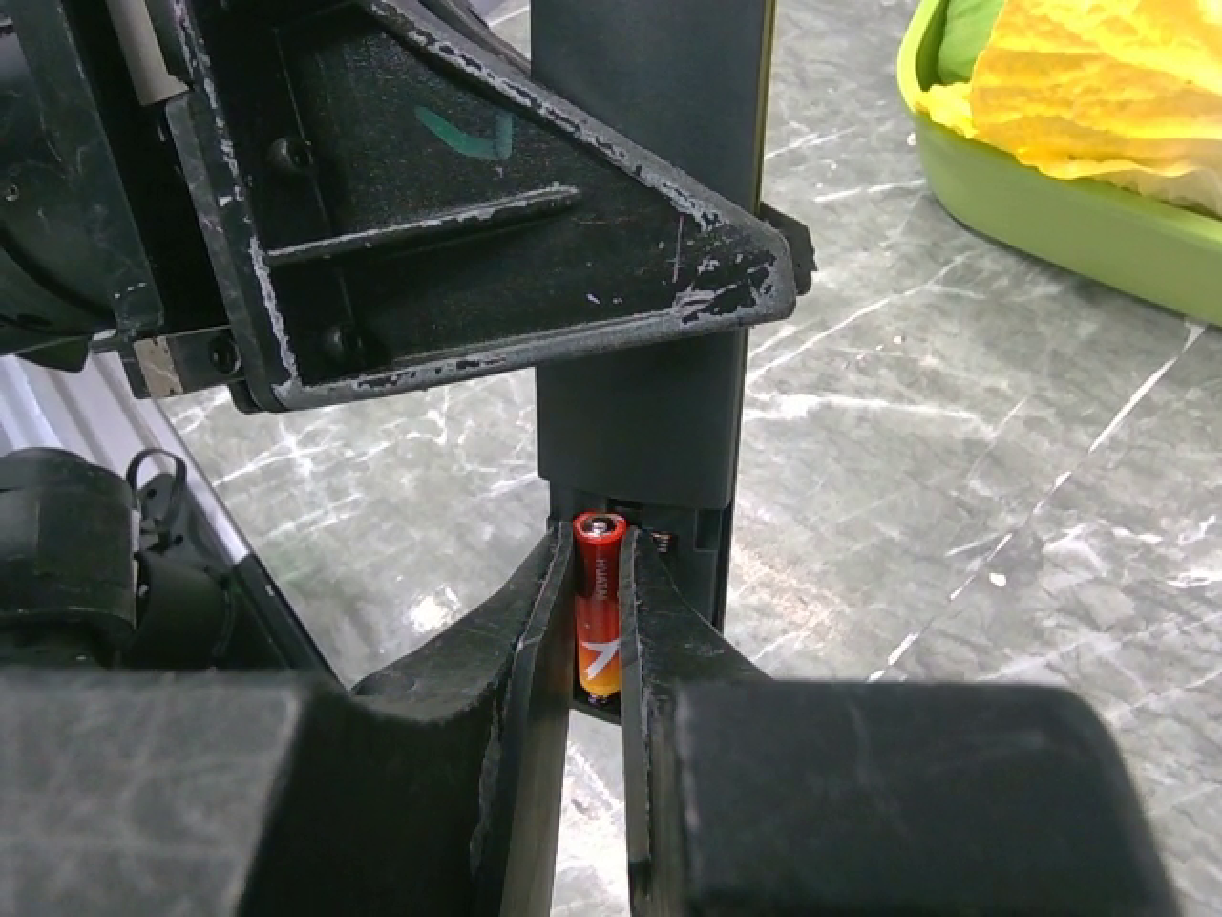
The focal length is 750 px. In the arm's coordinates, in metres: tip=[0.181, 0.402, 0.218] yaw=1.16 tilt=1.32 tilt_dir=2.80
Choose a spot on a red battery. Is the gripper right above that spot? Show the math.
Red battery: pixel (600, 533)
Going straight down, the gripper lands at: (598, 547)
Error right in the picture ≈ 0.004 m
Error up in the picture ≈ -0.001 m
Picture right, in the arm's axes = (cos(yaw), sin(yaw)) = (cos(1.16), sin(1.16)) = (0.399, 0.917)
Picture up, in the arm's axes = (-sin(yaw), cos(yaw)) = (-0.917, 0.399)
Move = error right × picture right + error up × picture up = 0.004 × (0.399, 0.917) + (-0.001) × (-0.917, 0.399) = (0.003, 0.003) m
New position = tip + move = (0.181, 0.402) + (0.003, 0.003) = (0.184, 0.405) m
Distance to move = √(0.003² + 0.003²) = 0.004 m
Lined up (within 0.02 m)? 0.004 < 0.02, so yes
